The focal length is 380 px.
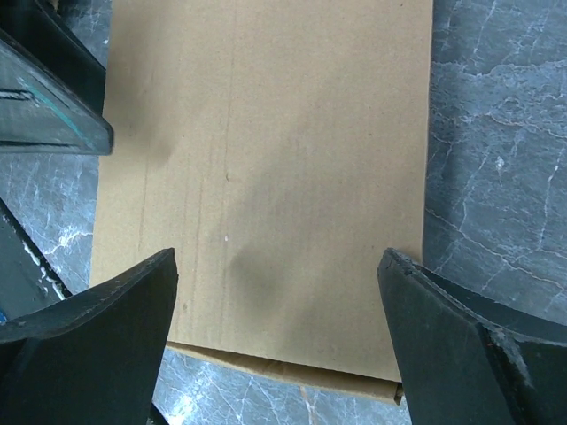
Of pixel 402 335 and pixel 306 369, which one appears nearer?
pixel 402 335

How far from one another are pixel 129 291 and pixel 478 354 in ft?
0.27

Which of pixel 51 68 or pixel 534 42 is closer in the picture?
pixel 534 42

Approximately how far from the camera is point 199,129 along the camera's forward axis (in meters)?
0.18

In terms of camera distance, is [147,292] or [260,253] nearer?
[147,292]

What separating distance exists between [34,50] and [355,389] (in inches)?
8.97

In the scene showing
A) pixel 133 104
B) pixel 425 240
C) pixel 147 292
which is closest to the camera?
pixel 147 292

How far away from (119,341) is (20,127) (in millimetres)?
118

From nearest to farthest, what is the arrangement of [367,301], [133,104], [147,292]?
[147,292], [367,301], [133,104]

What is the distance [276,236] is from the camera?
167 mm

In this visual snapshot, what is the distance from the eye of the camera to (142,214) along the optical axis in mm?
191

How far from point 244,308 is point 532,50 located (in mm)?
166

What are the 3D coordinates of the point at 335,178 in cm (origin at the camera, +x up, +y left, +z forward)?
(1.4, -2.2, 16.1)

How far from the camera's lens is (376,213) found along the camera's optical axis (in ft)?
0.51

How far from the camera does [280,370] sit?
0.549 ft

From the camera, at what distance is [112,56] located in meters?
0.20

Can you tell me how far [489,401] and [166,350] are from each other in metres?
0.20

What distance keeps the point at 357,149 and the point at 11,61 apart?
14.2cm

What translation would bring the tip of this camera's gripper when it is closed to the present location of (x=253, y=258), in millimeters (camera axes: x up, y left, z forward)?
(-3, 11, 21)

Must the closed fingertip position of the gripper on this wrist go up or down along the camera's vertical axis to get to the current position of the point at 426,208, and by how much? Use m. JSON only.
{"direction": "up", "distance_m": 0.019}

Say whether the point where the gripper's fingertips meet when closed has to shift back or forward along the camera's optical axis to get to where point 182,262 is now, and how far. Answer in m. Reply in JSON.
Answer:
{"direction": "forward", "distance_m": 0.033}

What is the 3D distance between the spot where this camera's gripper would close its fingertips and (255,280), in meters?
0.03

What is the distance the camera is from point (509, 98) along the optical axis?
0.539ft

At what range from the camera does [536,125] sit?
0.16 meters

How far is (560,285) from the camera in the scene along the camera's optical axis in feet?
0.50

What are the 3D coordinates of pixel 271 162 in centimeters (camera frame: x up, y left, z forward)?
(2.2, 0.5, 17.0)

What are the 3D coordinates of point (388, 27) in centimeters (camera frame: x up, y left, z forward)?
(7.7, -4.4, 15.8)
